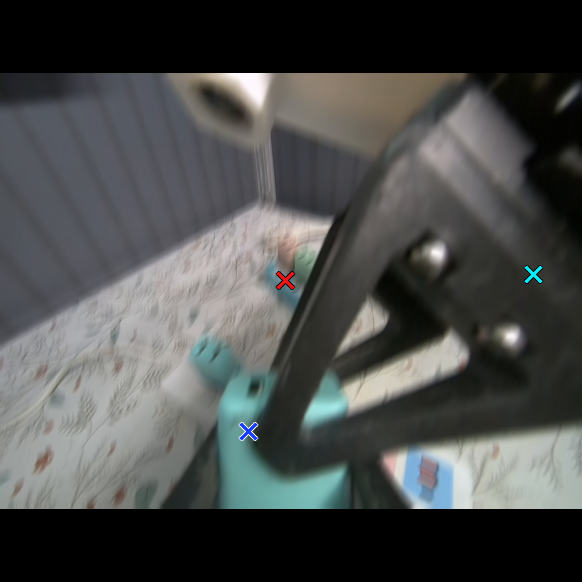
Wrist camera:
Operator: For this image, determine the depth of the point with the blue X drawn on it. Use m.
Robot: 0.072
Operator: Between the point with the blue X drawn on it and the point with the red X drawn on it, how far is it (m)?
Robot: 0.331
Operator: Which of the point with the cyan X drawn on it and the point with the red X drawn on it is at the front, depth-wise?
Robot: point with the cyan X drawn on it
